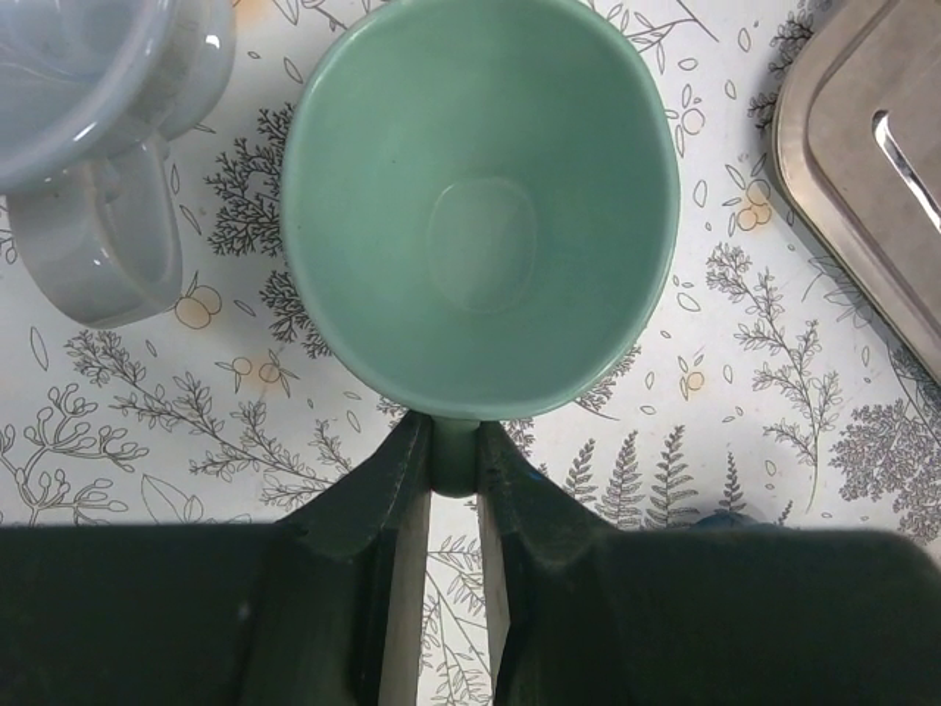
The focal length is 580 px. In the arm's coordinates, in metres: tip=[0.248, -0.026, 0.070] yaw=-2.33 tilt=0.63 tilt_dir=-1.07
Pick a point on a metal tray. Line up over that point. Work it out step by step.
Metal tray: at (857, 118)
Where the gripper would land: (453, 428)
Offset right in the picture ≈ 0.156 m
Offset up in the picture ≈ 0.086 m
Picture right, in the arm's axes = (cos(yaw), sin(yaw)) = (cos(-2.33), sin(-2.33)) = (-0.688, -0.725)
Picture up, in the arm's axes = (-sin(yaw), cos(yaw)) = (0.725, -0.688)
Move = offset right × picture right + offset up × picture up = 0.156 × (-0.688, -0.725) + 0.086 × (0.725, -0.688) = (-0.045, -0.172) m
Target = tip + move = (0.248, -0.026) + (-0.045, -0.172) = (0.203, -0.198) m
Distance to move = √((-0.045)² + (-0.172)²) = 0.178 m
Lined up before moving (within 0.02 m)? 0.178 ≥ 0.02, so no
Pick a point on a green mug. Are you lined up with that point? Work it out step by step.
Green mug: at (481, 180)
Where the gripper would land: (453, 428)
Offset right in the picture ≈ 0.016 m
Offset up in the picture ≈ 0.063 m
Picture right, in the arm's axes = (cos(yaw), sin(yaw)) = (cos(-2.33), sin(-2.33)) = (-0.688, -0.725)
Picture up, in the arm's axes = (-sin(yaw), cos(yaw)) = (0.725, -0.688)
Move = offset right × picture right + offset up × picture up = 0.016 × (-0.688, -0.725) + 0.063 × (0.725, -0.688) = (0.035, -0.055) m
Target = tip + move = (0.248, -0.026) + (0.035, -0.055) = (0.283, -0.081) m
Distance to move = √(0.035² + (-0.055)²) = 0.065 m
Lined up (within 0.02 m)? 0.065 ≥ 0.02, so no
